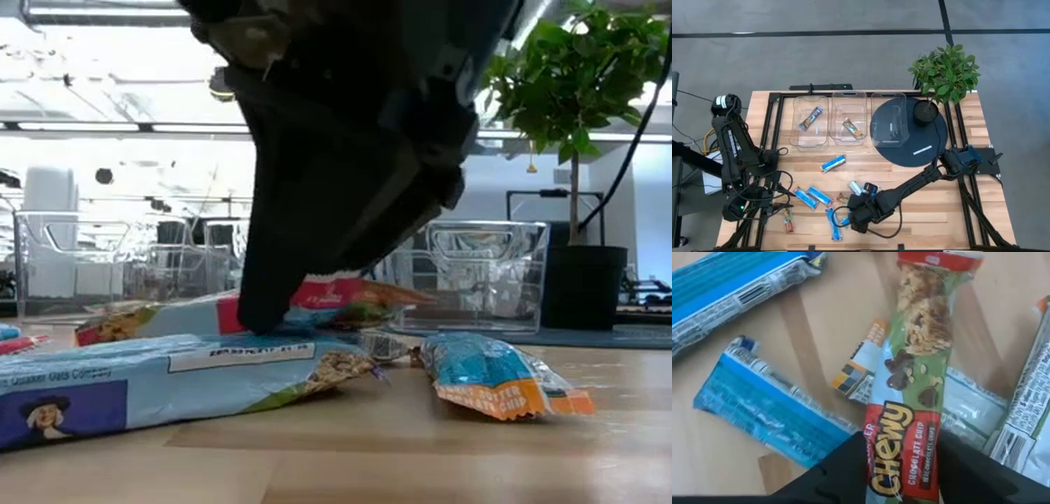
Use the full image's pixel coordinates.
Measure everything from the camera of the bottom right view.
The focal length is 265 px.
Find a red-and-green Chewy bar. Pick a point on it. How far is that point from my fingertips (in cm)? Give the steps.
Where the fingertips would meet: at (901, 441), depth ≈ 10.9 cm
Red-and-green Chewy bar: at (908, 395), depth ≈ 9.9 cm
Ahead = object depth - fingertip depth = 9.9 - 10.9 = -1.0 cm
Right of the fingertips ≈ 0.2 cm
Down from the fingertips ≈ -1.9 cm
Total distance = sqrt(ahead^2 + right^2 + down^2) = sqrt((-1.0)^2 + 0.2^2 + (-1.9)^2) = 2.2 cm
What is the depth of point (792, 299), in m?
0.142
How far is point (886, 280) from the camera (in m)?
0.143
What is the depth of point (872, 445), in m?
0.096
